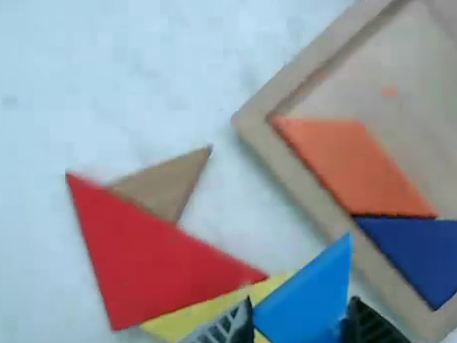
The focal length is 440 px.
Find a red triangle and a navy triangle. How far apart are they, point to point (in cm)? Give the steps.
Red triangle: at (138, 246), depth: about 18.3 cm
Navy triangle: at (440, 253), depth: about 17.5 cm
Difference in the image plane: about 12.1 cm
Depth difference = 18.3 - 17.5 = 0.8 cm
Distance = sqrt(difference in the image plane^2 + depth difference^2) = sqrt(12.1^2 + 0.8^2) = 12.1 cm
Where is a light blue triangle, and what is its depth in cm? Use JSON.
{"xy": [307, 298], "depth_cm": 11.3}
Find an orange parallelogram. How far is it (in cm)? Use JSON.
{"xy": [351, 168], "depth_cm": 17.8}
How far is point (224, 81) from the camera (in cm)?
18.8
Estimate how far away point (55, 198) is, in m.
0.197
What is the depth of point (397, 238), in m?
0.176
